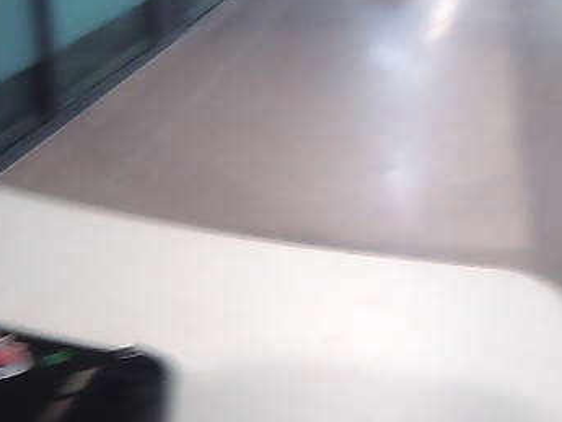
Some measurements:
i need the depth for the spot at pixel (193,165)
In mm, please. 2420 mm.
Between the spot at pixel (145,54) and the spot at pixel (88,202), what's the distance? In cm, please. 133.3 cm.
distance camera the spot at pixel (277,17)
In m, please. 4.064 m.
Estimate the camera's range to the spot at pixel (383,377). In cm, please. 47.1 cm.
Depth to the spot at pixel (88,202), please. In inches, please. 84.8 in.
